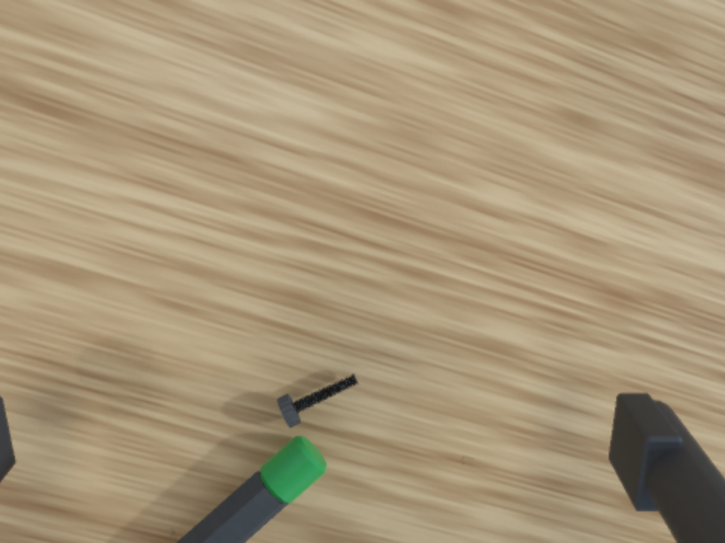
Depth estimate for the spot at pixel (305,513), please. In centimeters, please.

16.4 centimeters

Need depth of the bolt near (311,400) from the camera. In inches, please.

6.2 inches

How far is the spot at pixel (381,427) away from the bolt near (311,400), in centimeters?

1.9 centimeters

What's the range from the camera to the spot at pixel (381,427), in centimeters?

16.4 centimeters

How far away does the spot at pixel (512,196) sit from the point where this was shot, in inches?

6.4 inches

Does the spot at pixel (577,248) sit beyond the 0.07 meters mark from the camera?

yes

